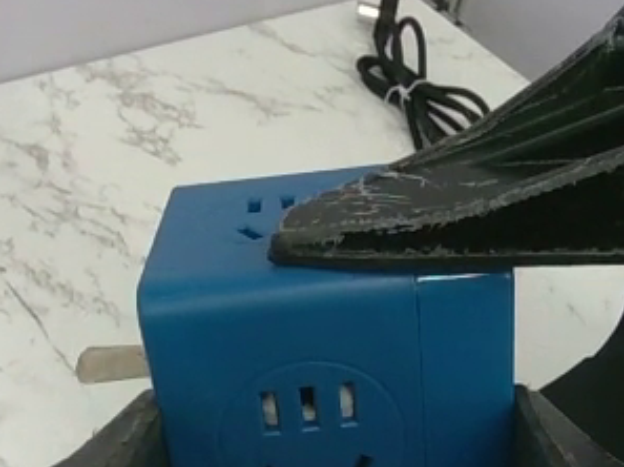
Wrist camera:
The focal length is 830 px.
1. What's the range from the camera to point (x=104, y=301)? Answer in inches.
It's 20.1 in away.
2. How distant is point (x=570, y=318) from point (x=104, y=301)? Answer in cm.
I get 31.6 cm.
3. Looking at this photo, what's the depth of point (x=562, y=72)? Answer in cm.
Maybe 15.6 cm.
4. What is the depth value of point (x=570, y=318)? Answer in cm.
It's roughly 57.1 cm from the lens.
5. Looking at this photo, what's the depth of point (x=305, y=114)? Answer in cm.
The depth is 68.8 cm.
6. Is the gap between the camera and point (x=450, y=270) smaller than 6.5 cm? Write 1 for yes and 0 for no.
0
